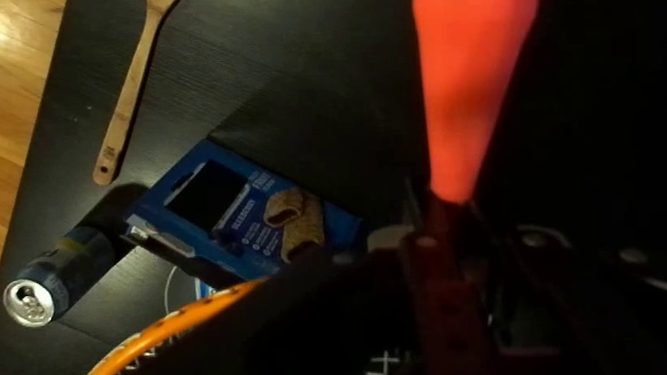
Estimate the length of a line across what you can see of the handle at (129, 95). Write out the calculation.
Physical span ≈ 20.9 cm
Opposite edges: (100, 185), (157, 11)
Span in pixels = √((157 - 100)² + (185 - 11)²) = 183 px
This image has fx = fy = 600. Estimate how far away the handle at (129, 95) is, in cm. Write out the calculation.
Depth = focal length · physical span / span in pixels = 600 · 20.9 / 183 = 68.5 cm
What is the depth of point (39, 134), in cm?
67.8
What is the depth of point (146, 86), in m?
0.645
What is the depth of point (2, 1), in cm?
139.4
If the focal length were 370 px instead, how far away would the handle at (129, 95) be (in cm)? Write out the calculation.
Depth = focal length · physical span / span in pixels = 370 · 20.9 / 183 = 42.3 cm
